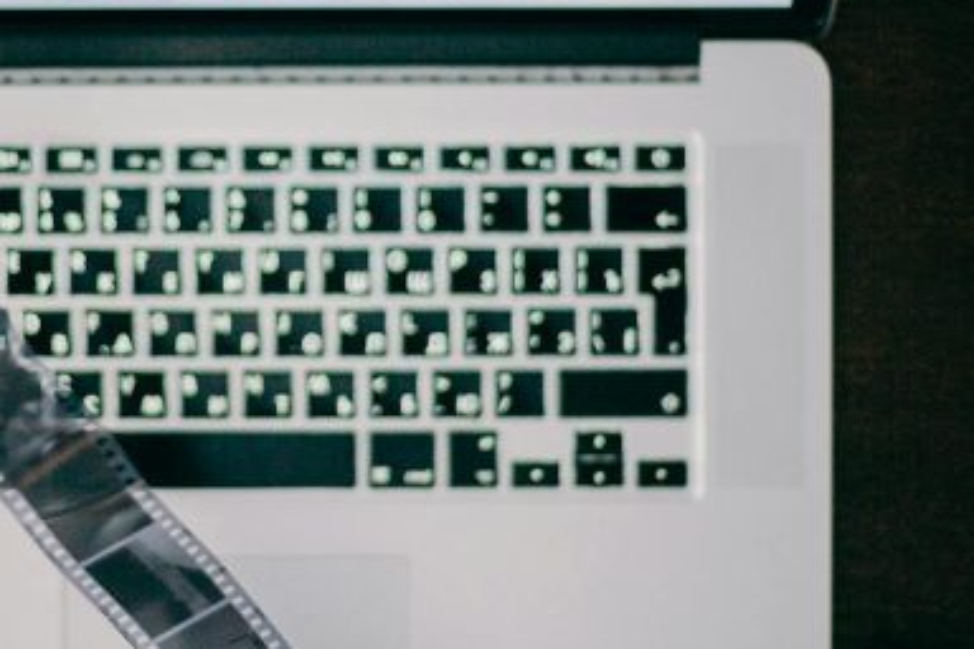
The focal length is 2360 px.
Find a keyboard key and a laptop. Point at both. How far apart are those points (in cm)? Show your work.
Keyboard key: pixel (242, 457), depth ≈ 70.1 cm
Laptop: pixel (285, 74), depth ≈ 70.5 cm
Difference in the image plane ≈ 11.5 cm
Depth difference = 70.5 − 70.1 = 0.4 cm
Straight-line distance = √(difference in the image plane² + depth difference²) = √(11.5² + 0.4²) = 11.5 cm
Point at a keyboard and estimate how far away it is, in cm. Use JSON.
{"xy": [320, 315], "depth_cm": 70.0}
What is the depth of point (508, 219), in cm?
70.2
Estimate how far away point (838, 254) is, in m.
0.720
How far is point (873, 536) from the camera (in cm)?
71.6
